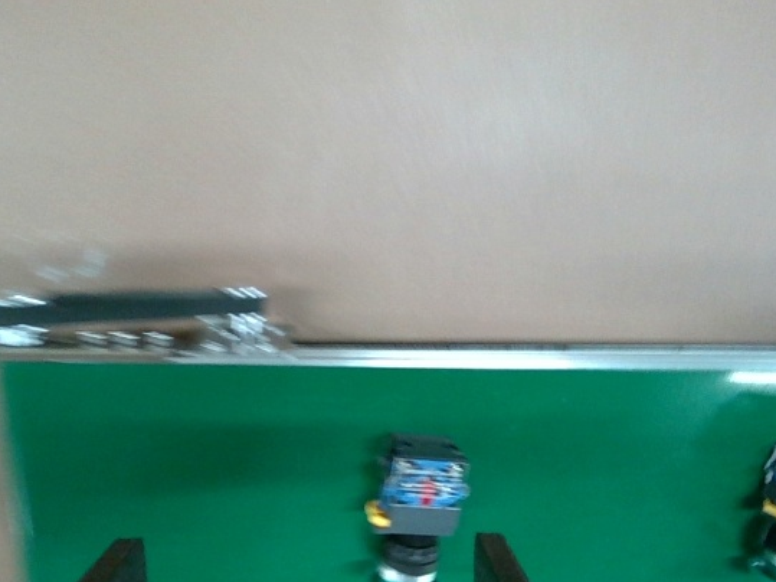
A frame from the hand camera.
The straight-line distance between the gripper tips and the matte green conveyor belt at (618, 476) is 0.20 meters.
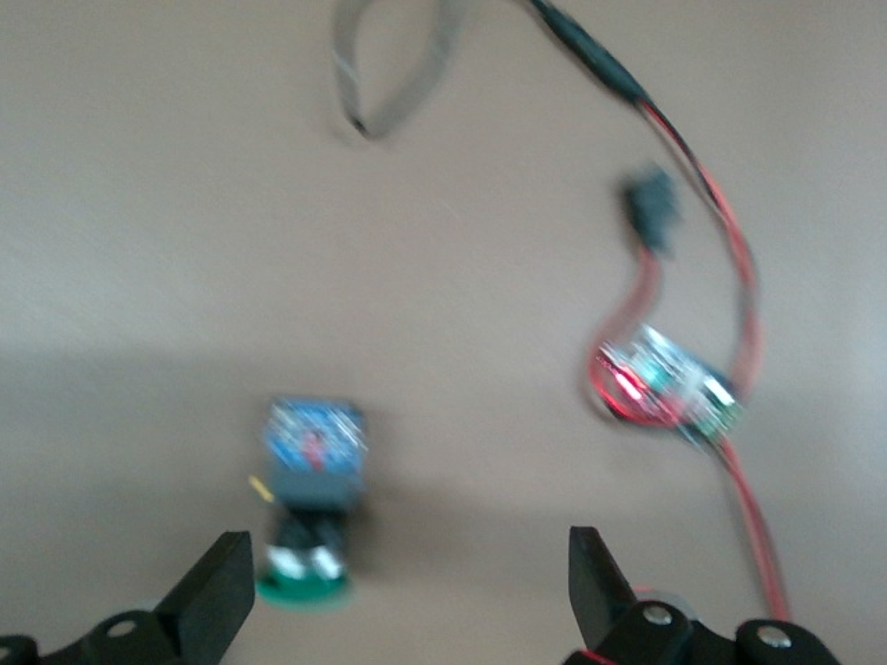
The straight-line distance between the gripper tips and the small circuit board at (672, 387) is 0.14 meters.
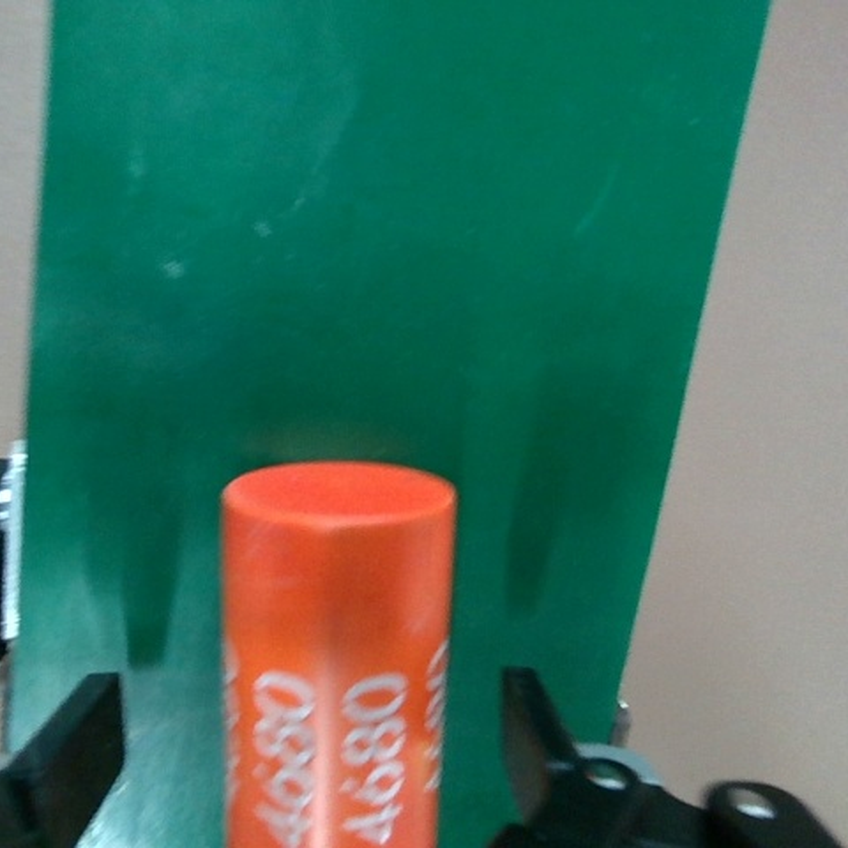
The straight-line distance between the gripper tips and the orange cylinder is 0.07 meters.
